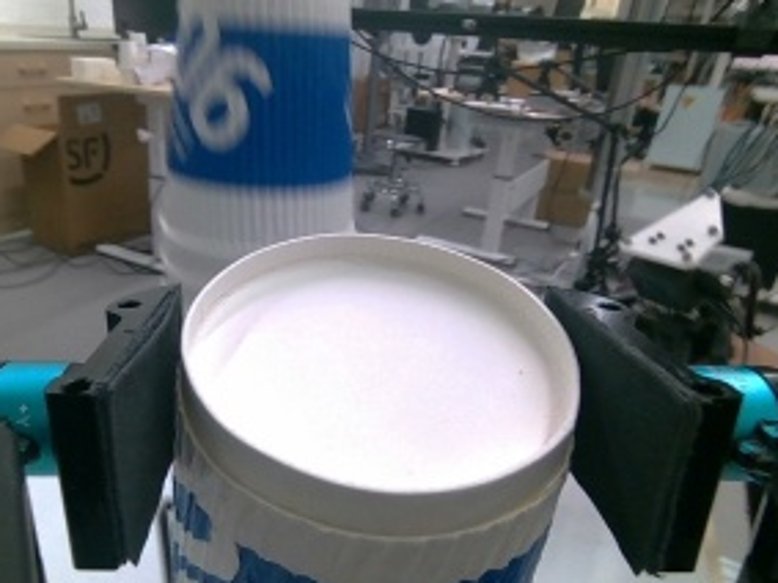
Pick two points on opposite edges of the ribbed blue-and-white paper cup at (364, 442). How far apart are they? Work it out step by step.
Actual span ≈ 5.3 cm
Opposite edges: (180, 442), (570, 442)
Span in pixels = 570 - 180 = 390 px
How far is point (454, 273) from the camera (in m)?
0.11
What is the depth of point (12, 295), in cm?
222.3
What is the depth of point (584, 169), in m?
3.27
